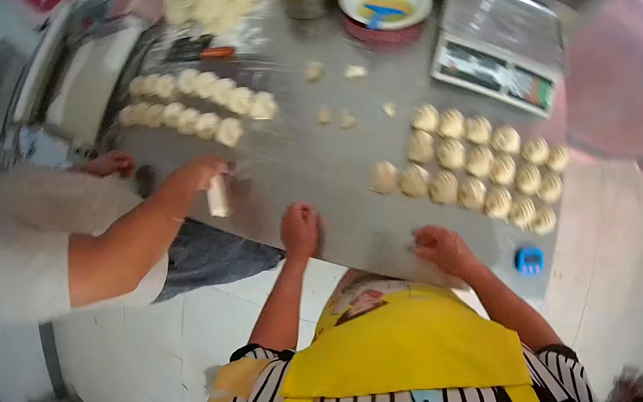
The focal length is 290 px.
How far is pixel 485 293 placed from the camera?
392mm

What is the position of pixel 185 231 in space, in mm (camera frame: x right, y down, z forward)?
(-352, 78, 670)

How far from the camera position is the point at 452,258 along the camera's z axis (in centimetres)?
43.3

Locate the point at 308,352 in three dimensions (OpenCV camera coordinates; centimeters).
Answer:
(-2.1, 16.8, 28.8)

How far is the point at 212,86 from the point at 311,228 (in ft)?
1.52

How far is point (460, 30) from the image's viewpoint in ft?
1.75

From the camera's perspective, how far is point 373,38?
27.28 inches

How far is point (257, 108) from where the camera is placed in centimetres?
65.3

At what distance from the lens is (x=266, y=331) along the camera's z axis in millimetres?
433

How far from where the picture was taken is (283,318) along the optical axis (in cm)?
45.6

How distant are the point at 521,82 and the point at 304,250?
631mm

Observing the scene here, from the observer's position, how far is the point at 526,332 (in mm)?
323

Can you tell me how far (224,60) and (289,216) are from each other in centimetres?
50.6

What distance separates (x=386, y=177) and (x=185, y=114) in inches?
21.06

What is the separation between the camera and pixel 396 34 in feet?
2.19

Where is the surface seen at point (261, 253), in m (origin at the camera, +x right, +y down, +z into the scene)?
(-0.258, 0.217, 1.172)
